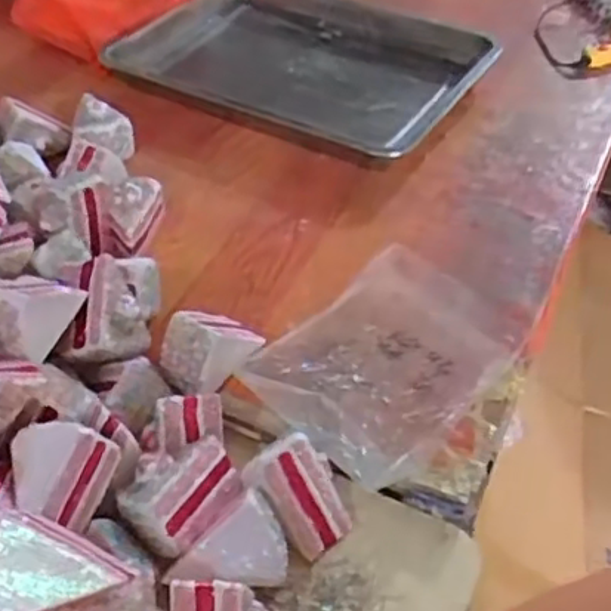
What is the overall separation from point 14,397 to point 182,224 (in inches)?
13.75

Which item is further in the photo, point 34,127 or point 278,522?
point 34,127

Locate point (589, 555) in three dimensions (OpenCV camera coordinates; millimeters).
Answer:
(504, 444, 1497)

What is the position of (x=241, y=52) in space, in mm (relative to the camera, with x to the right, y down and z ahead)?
(-88, -351, 1155)

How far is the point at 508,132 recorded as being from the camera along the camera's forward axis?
104.5cm

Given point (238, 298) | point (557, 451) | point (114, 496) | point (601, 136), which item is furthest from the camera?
point (557, 451)

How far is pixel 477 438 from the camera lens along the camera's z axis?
0.708 m

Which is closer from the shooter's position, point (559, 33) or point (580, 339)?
point (559, 33)

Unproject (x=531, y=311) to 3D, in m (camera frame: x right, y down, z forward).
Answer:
(0.220, 0.006, 0.819)

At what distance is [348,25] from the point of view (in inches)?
46.65

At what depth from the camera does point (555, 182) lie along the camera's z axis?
97.8 cm

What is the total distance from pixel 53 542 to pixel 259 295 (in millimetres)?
376

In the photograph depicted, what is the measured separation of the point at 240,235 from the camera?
2.890 feet

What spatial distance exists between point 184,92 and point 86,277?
38.9 cm

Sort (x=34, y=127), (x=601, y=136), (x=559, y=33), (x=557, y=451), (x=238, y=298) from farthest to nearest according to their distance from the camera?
(x=557, y=451), (x=559, y=33), (x=601, y=136), (x=34, y=127), (x=238, y=298)

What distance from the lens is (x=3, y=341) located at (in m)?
0.634

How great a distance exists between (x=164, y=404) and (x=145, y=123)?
0.472m

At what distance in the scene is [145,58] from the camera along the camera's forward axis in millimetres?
1084

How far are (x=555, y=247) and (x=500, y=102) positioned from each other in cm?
28.1

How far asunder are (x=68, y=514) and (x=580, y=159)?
0.740m

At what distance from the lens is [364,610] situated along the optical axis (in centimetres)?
62.2

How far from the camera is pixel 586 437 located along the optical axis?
1.562 meters

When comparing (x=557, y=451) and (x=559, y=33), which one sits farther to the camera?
(x=557, y=451)
